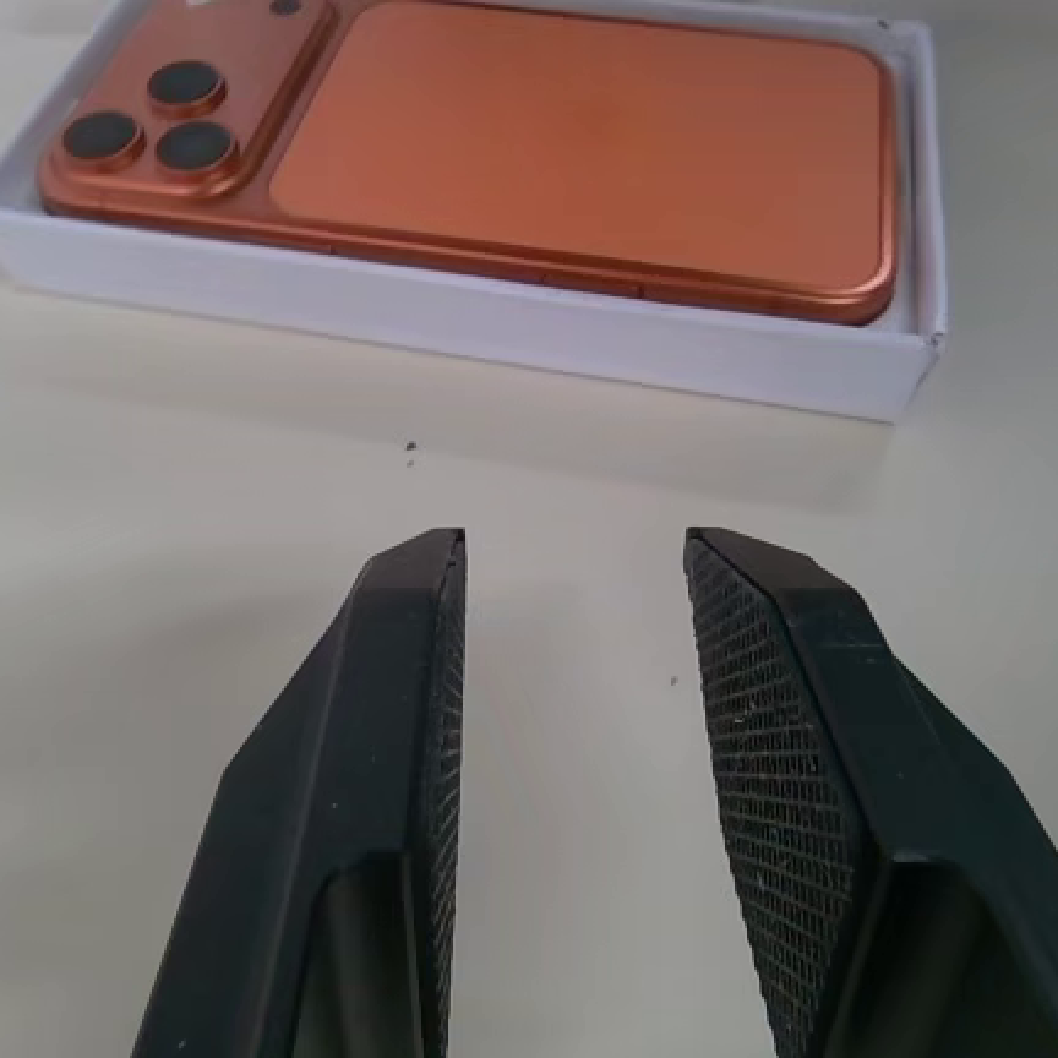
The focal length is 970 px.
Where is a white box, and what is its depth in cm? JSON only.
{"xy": [726, 353], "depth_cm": 17.0}
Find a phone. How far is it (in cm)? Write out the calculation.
Location: (694, 165)
Opposite edges: (88, 93), (897, 189)
Size in the image = sqrt((897 - 88)**2 + (189 - 93)**2) = 815 px
Actual size ~ 15.5 cm
Depth = focal length * actual size / size in the image = 970 * 15.5 / 815 = 18.4 cm
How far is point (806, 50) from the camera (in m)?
0.199
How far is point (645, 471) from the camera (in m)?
0.174
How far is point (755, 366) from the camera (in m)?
0.171
